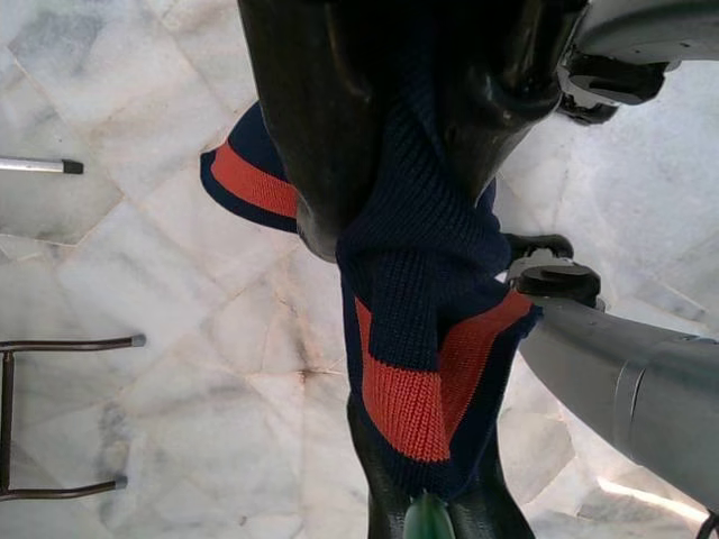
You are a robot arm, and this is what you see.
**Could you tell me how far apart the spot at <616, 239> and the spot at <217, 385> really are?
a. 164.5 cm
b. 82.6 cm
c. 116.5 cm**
b

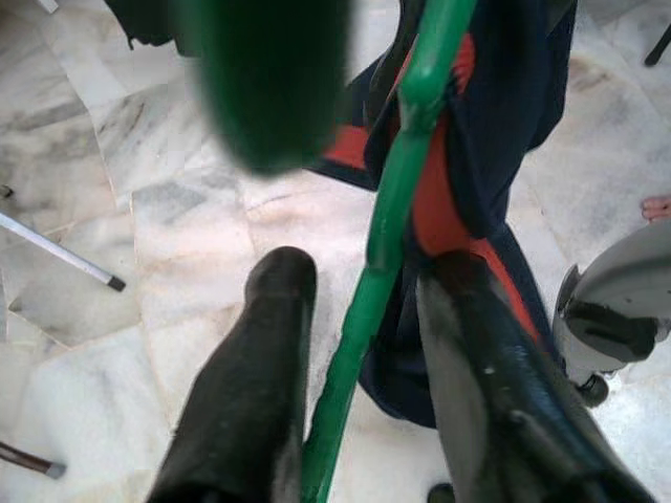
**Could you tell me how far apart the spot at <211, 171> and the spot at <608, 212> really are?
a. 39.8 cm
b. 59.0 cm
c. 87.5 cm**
c

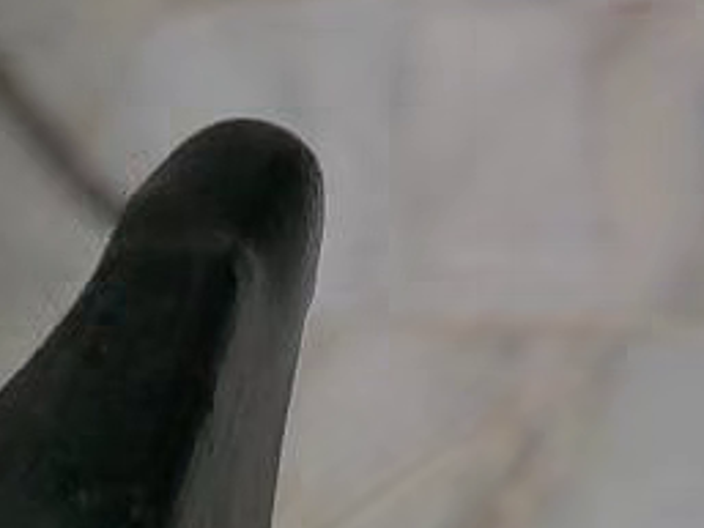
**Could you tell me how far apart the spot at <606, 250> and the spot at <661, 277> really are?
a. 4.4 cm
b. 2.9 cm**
a

